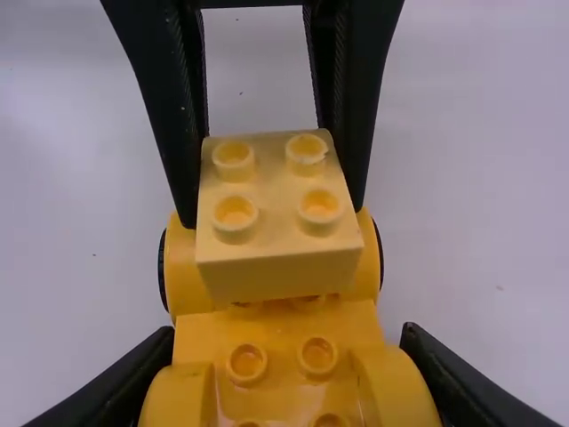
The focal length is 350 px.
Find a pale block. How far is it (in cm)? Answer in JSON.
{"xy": [276, 258], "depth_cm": 6.9}
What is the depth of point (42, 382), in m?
0.10
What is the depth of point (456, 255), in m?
0.12
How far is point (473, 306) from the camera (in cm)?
11.2
